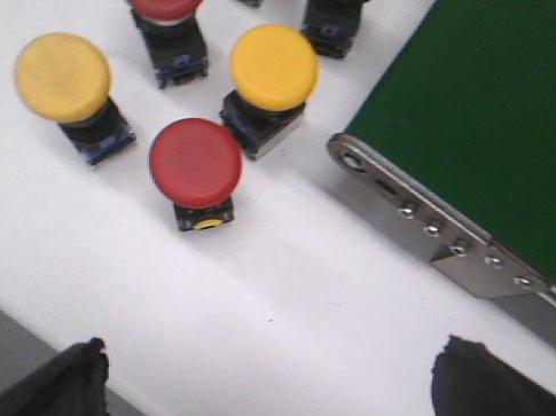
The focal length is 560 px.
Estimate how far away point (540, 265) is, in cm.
24.7
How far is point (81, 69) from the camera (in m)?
0.23
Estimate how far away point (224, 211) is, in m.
0.27
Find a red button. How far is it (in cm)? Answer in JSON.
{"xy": [194, 154], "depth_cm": 23.3}
